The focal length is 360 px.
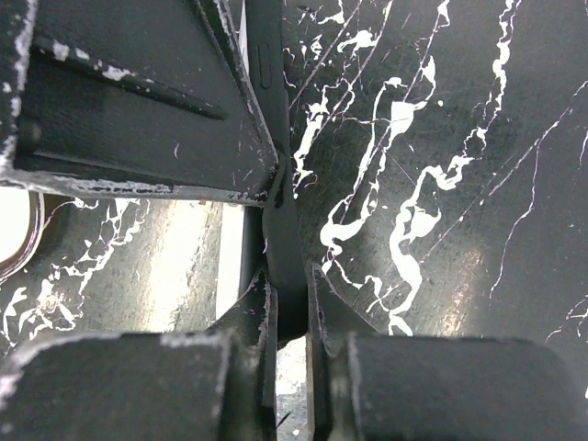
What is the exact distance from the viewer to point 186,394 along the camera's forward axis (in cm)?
3.3

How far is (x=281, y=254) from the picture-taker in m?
0.107

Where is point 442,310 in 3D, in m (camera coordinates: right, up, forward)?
(0.085, -0.051, 0.210)

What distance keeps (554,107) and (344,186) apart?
0.406 ft

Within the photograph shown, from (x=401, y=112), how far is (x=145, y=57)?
16.0cm

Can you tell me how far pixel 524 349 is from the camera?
0.033 m

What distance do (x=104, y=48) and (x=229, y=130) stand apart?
1.49 inches

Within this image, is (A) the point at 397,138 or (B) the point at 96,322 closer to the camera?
(A) the point at 397,138

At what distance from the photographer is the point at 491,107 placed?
0.654 feet

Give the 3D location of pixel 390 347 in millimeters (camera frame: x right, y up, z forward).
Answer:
(9, -12, 36)

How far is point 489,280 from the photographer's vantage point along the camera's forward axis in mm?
207

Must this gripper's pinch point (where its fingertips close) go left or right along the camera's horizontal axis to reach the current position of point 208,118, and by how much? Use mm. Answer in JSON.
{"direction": "left", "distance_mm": 21}

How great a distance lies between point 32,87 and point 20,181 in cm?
1.6

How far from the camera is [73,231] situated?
0.727 feet

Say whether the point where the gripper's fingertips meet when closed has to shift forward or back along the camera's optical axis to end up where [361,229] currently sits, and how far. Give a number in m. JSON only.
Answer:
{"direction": "forward", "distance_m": 0.060}

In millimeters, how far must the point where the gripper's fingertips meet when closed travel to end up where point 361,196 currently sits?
79

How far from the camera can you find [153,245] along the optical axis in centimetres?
21.9

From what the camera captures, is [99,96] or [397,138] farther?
[397,138]

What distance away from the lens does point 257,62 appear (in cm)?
10.1

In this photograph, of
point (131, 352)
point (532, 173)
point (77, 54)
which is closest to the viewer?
point (131, 352)

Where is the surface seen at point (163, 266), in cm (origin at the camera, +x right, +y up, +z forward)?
(-8.2, -2.6, 21.9)

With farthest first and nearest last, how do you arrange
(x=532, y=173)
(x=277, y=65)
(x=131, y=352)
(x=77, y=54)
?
(x=532, y=173) > (x=277, y=65) > (x=77, y=54) > (x=131, y=352)

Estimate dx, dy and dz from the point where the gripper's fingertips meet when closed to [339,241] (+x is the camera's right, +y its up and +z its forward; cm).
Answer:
(2.6, 1.0, 6.2)

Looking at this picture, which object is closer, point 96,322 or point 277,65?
point 277,65

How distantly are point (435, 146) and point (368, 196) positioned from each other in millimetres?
46

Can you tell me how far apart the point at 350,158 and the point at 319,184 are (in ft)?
0.076

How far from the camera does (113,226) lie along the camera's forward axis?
22.0 centimetres
